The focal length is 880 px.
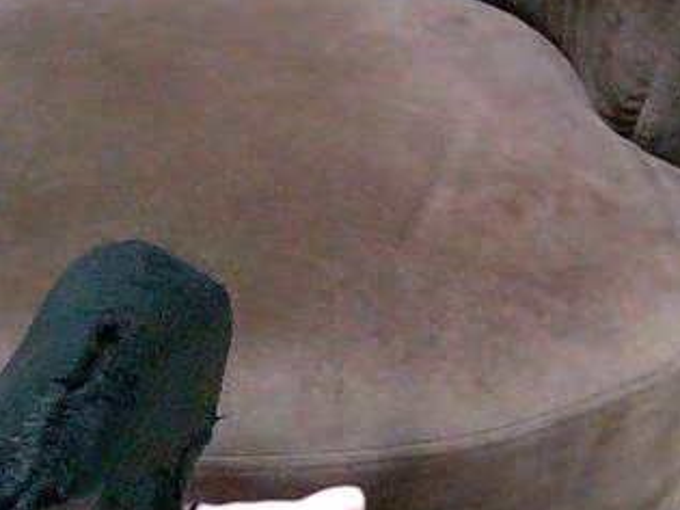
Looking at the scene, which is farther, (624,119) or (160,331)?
(624,119)

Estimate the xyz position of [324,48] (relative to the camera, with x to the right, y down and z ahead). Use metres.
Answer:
(-0.010, -0.134, 0.573)

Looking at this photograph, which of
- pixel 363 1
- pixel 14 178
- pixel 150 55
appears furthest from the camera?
pixel 363 1

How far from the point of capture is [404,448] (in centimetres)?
38.4

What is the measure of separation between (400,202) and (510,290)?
7.4 cm

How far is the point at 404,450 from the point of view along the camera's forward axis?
384 millimetres

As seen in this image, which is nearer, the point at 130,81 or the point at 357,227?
the point at 357,227

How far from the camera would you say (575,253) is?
1.424ft

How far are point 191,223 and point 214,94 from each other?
114 mm

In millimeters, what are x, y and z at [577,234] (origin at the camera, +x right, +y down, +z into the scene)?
(122, -10, 444)

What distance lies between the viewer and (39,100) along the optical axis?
0.512 meters

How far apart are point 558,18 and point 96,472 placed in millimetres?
604

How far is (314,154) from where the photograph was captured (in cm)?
46.8

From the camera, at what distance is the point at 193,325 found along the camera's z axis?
0.294 ft

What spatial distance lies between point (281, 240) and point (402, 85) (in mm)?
160

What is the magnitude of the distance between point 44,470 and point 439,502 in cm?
36.0

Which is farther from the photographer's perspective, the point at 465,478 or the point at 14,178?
the point at 14,178

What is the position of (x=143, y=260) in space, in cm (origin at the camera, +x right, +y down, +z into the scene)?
(-1.9, 0.0, 9.1)

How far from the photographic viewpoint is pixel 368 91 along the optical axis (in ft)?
1.725

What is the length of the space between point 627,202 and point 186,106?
0.250m

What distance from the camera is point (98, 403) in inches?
2.79

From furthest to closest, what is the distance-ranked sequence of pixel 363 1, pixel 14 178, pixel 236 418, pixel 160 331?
1. pixel 363 1
2. pixel 14 178
3. pixel 236 418
4. pixel 160 331

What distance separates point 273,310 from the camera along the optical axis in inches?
15.76
